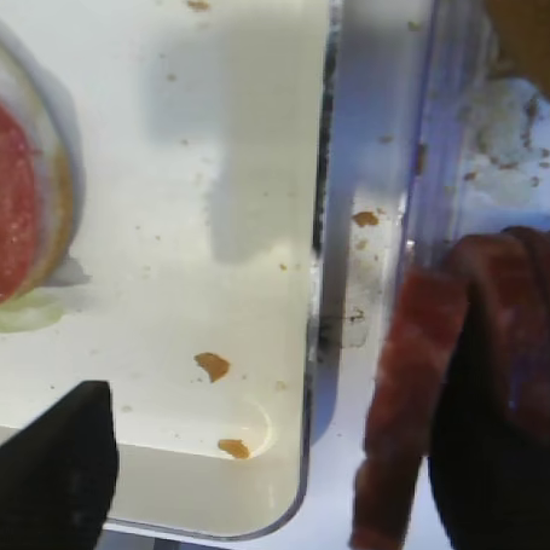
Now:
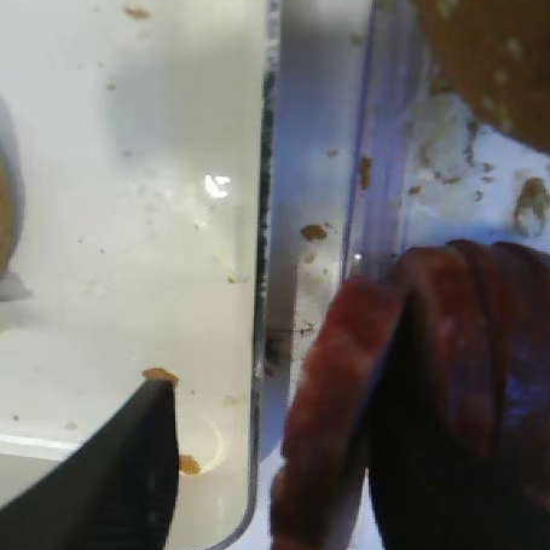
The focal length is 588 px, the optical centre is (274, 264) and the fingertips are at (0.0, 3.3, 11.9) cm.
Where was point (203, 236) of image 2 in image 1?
[256, 223]
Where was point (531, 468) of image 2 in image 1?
out of view
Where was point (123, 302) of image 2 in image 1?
[177, 288]
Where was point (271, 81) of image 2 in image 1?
[332, 65]
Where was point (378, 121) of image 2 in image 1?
[434, 107]
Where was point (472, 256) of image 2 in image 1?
[530, 244]
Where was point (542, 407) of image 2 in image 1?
out of view
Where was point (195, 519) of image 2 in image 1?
[242, 501]
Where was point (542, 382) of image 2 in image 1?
out of view
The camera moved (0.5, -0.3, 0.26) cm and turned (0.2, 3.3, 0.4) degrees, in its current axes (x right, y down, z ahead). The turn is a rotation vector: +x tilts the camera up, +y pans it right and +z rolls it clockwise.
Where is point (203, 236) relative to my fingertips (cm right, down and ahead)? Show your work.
In image 1: (256, 223)
Lens distortion: small
With the camera's turn undone = (256, 223) rotated by (-0.2, -3.3, -0.4) degrees = (222, 225)
Parallax in x = 222 - 203 = 19 px
Pixels from centre = 222 - 274 = -52 px
Depth = (focal length × move right - pixels from centre × move ahead) / parallax = (588 × 0.5 - (-52) × 0.26) / 19 = (294 - (-13.52)) / 19 = 307.52 / 19 = 16.2 cm
Right of the camera = (x - centre x) × depth / focal length = (203 - 274) × 16.2 / 588 = -2.0 cm
Down from the camera = (y - centre y) × depth / focal length = (236 - 264) × 16.2 / 588 = -0.8 cm
Offset = (right, down, depth) - fingertips = (-2.0, -0.8, 16.2) - (0.0, 3.3, 11.9) = (-2.0, -4.1, 4.3) cm
Would the fingertips close on that exact spot? no
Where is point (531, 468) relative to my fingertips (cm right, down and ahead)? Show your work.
In image 1: out of view, so can't triangulate
Depth ≈ 10.9 cm
Right of the camera = (x - centre x) × depth / focal length = (531 - 274) × 10.9 / 588 = 4.8 cm
Down from the camera = (y - centre y) × depth / focal length = (468 - 264) × 10.9 / 588 = 3.8 cm
Offset = (right, down, depth) - fingertips = (4.8, 3.8, 10.9) - (0.0, 3.3, 11.9) = (4.8, 0.5, -1.0) cm
Would the fingertips close on that exact spot? maybe
